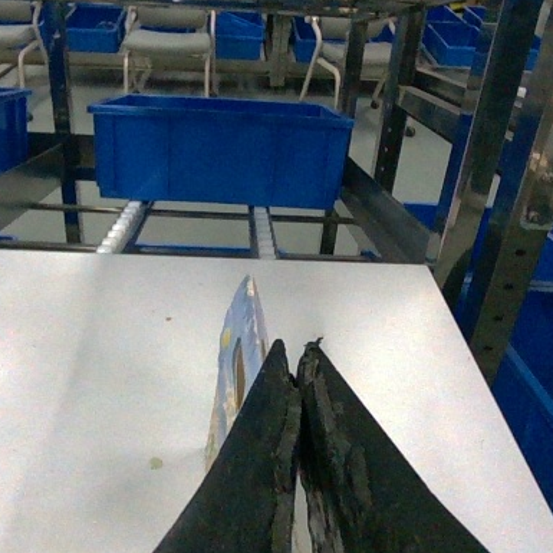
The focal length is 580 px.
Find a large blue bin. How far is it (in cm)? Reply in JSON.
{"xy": [163, 148], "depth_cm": 103.6}
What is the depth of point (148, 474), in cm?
39.0
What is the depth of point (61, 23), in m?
1.242
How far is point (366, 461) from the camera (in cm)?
7.2
